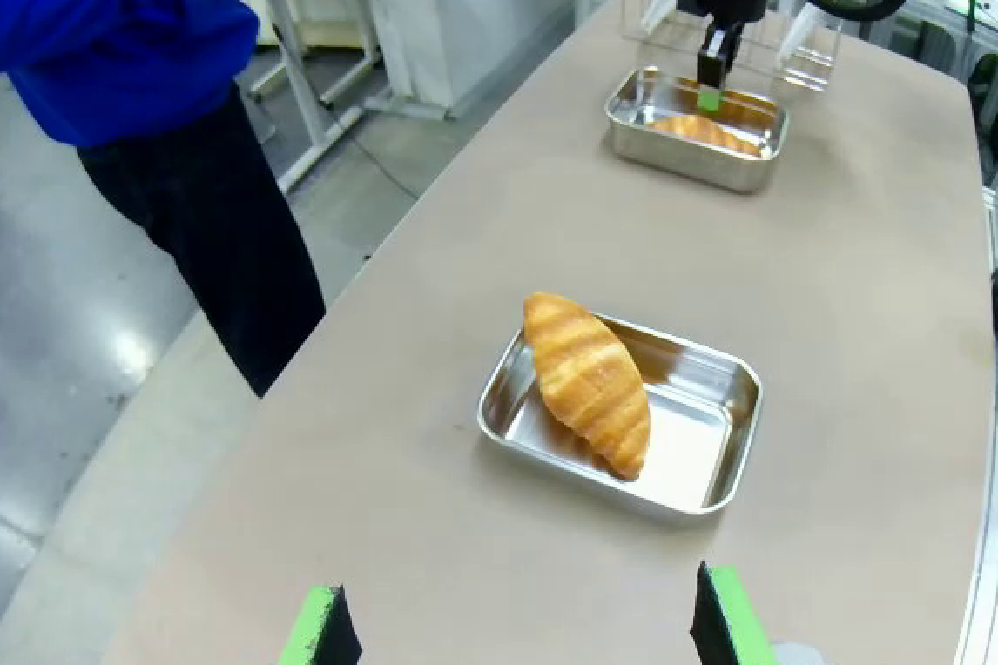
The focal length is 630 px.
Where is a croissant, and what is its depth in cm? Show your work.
Pixel: (591, 387)
Opposite edges: (525, 317), (648, 440)
Span in the image = √((648 - 525)² + (440 - 317)²) = 174 px
True span ≈ 12.4 cm
Depth = focal length · true span / span in the image = 630 · 12.4 / 174 = 44.9 cm
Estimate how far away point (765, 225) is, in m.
0.58
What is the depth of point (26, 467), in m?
1.58
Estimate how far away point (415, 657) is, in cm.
40.3
